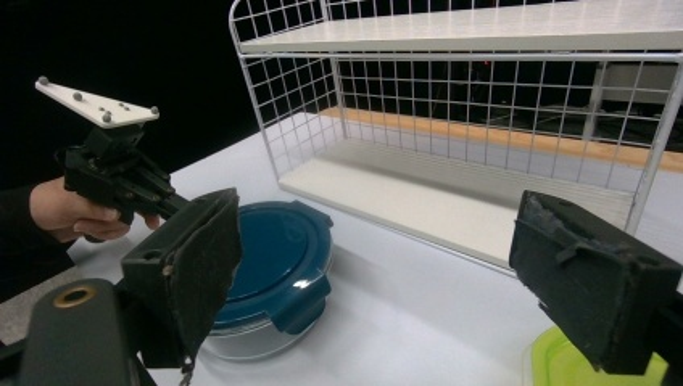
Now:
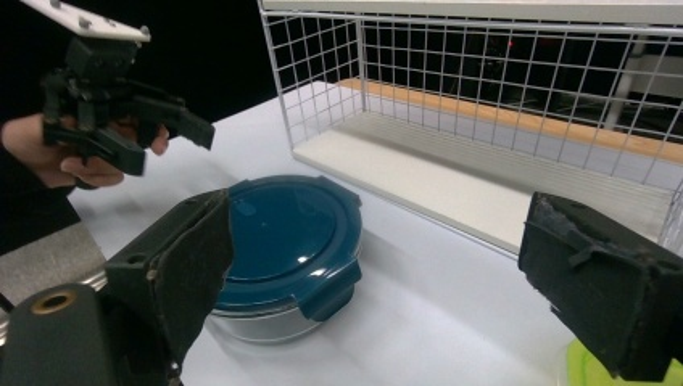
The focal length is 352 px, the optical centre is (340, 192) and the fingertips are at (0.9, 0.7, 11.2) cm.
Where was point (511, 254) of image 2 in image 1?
[485, 263]
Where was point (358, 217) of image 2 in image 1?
[328, 236]
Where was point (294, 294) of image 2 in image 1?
[266, 309]
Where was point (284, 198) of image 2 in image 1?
[263, 224]
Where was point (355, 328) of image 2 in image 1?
[331, 340]
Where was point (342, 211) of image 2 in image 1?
[313, 231]
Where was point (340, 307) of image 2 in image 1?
[313, 320]
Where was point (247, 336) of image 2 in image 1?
[229, 355]
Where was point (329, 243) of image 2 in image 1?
[301, 261]
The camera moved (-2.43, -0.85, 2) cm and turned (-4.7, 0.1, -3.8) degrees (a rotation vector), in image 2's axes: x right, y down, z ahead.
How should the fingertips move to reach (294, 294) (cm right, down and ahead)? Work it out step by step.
In image 1: (266, 309)
Lens distortion: small
Without the rotation = (266, 309) rotated by (4.7, -0.1, 3.8) degrees = (261, 273)
Shift in x = 261 - 294 = -33 px
Pixels from centre = 261 - 340 = -79 px
Depth = (focal length × move right - pixels from centre × move ahead) / shift = (352 × (-2.43) - (-79) × 2) / (-33) = (-855.36 - (-158)) / (-33) = -697.36 / (-33) = 21.1 cm
Right of the camera = (x - centre x) × depth / focal length = (294 - 340) × 21.1 / 352 = -2.8 cm
Down from the camera = (y - centre y) × depth / focal length = (294 - 192) × 21.1 / 352 = 6.1 cm
Offset = (right, down, depth) - fingertips = (-2.8, 6.1, 21.1) - (0.9, 0.7, 11.2) = (-3.7, 5.4, 9.9) cm
Between the fingers? no
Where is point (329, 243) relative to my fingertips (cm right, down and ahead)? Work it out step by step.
In image 1: (301, 261)
Lens distortion: small
Without the rotation = (301, 261) rotated by (4.7, -0.1, 3.8) degrees = (297, 229)
Shift in x = 297 - 329 = -32 px
Pixels from centre = 297 - 340 = -43 px
Depth = (focal length × move right - pixels from centre × move ahead) / shift = (352 × (-2.43) - (-43) × 2) / (-32) = (-855.36 - (-86)) / (-32) = -769.36 / (-32) = 24.0 cm
Right of the camera = (x - centre x) × depth / focal length = (329 - 340) × 24.0 / 352 = -0.8 cm
Down from the camera = (y - centre y) × depth / focal length = (243 - 192) × 24.0 / 352 = 3.5 cm
Offset = (right, down, depth) - fingertips = (-0.8, 3.5, 24.0) - (0.9, 0.7, 11.2) = (-1.7, 2.8, 12.8) cm
Between the fingers? no
